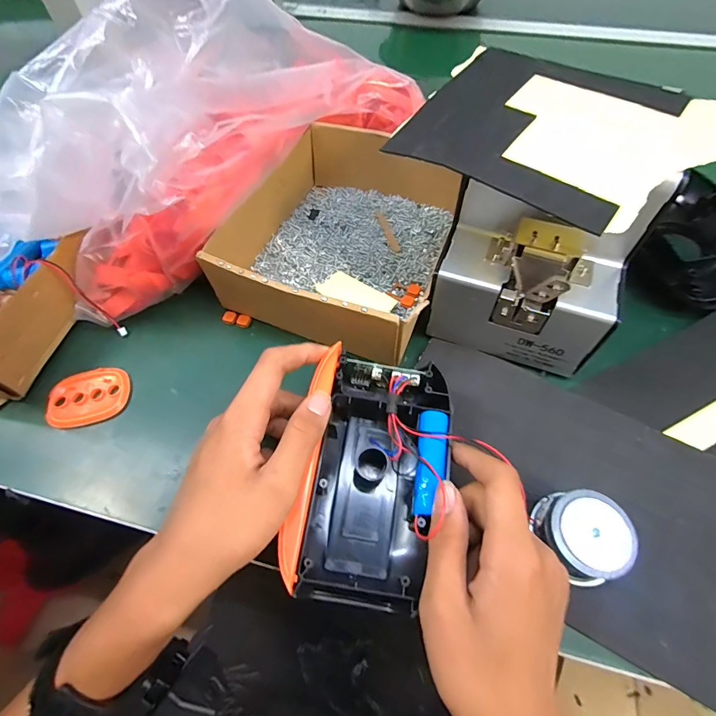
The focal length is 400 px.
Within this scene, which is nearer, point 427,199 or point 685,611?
point 685,611

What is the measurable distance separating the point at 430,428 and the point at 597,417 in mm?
146

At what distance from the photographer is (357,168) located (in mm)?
442

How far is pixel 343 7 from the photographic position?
764 mm

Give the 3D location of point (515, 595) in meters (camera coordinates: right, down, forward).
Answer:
(0.076, 0.114, 0.194)

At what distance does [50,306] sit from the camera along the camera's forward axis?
341 millimetres

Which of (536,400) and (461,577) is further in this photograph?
(536,400)

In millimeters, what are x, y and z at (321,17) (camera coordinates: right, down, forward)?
(-68, -629, 745)

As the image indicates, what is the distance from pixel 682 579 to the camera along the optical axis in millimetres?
253

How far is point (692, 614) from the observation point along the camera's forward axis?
24.4cm

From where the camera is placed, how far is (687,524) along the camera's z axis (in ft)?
0.885

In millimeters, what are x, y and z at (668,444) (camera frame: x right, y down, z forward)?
(231, 65, 300)

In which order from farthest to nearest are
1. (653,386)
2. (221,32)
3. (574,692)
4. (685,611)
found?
(574,692) → (653,386) → (221,32) → (685,611)

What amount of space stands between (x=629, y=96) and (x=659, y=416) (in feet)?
0.765

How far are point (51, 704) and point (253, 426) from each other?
0.169 metres

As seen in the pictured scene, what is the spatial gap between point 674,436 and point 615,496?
0.074 m

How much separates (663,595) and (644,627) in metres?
0.024

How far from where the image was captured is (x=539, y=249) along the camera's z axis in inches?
10.60

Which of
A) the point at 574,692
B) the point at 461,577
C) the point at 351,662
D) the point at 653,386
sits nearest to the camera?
the point at 461,577

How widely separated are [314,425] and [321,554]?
8.8 centimetres

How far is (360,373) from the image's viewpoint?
294 millimetres

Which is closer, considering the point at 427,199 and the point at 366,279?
the point at 366,279

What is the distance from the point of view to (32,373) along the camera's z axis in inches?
13.27
